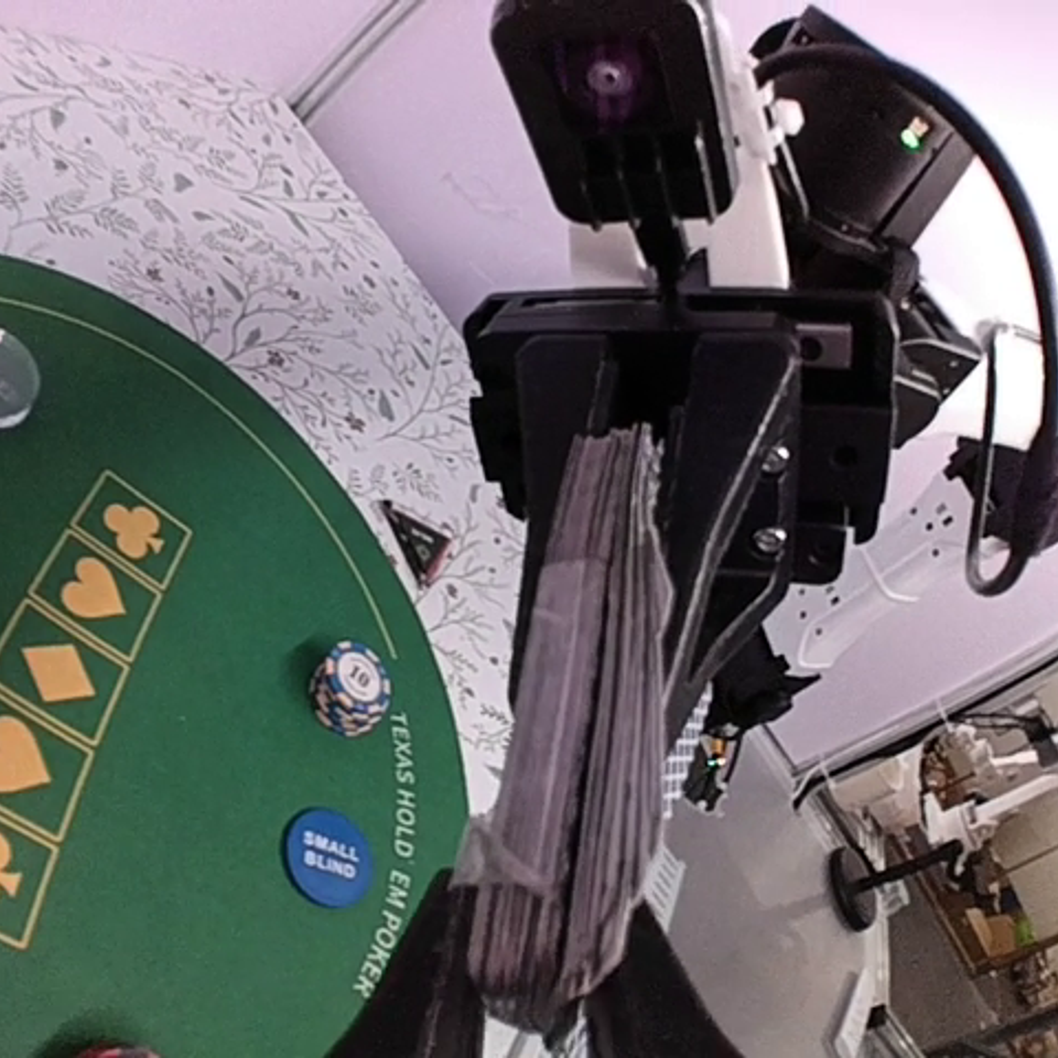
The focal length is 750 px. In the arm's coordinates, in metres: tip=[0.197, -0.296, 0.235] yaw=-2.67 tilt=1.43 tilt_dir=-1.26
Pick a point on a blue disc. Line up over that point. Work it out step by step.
Blue disc: at (327, 849)
Going straight down, the gripper lands at: (53, 1009)
Error right in the picture ≈ 0.098 m
Error up in the picture ≈ 0.116 m
Picture right, in the arm's axes = (cos(yaw), sin(yaw)) = (cos(-2.67), sin(-2.67)) = (-0.891, -0.454)
Picture up, in the arm's axes = (-sin(yaw), cos(yaw)) = (0.454, -0.891)
Move = error right × picture right + error up × picture up = 0.098 × (-0.891, -0.454) + 0.116 × (0.454, -0.891) = (-0.035, -0.148) m
New position = tip + move = (0.197, -0.296) + (-0.035, -0.148) = (0.162, -0.444) m
Length of the move = √((-0.035)² + (-0.148)²) = 0.152 m
Lined up before the move (within 0.02 m)? 0.152 ≥ 0.02, so no
